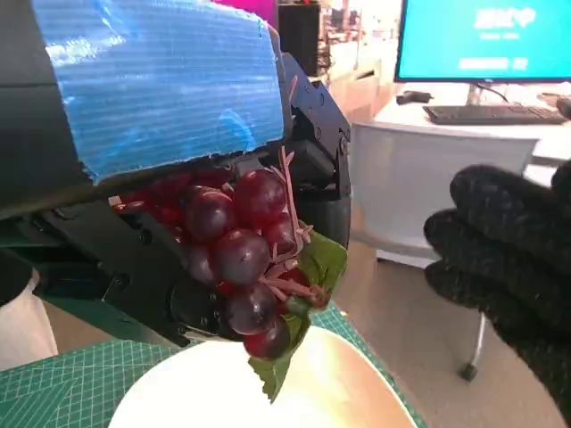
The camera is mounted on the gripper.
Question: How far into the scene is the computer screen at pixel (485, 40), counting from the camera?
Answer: Approximately 101 centimeters.

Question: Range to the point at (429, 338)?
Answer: I'd say 128 centimeters.

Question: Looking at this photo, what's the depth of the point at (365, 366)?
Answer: Looks like 31 centimeters.

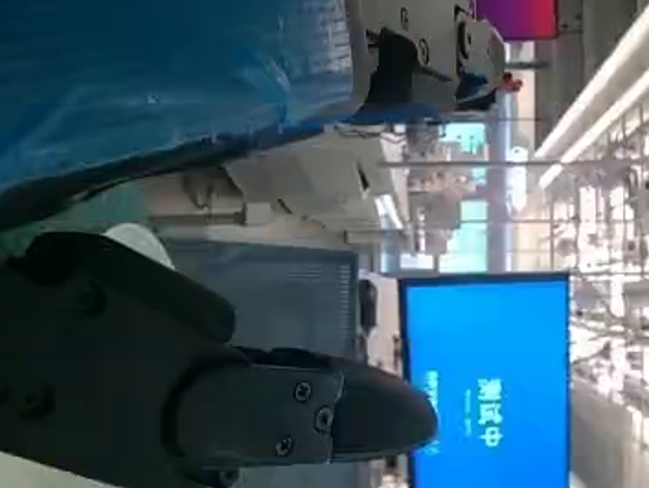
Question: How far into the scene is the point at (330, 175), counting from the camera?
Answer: Approximately 335 centimeters.

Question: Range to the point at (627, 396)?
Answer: I'd say 489 centimeters.

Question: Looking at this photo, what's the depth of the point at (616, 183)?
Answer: Looks like 509 centimeters.

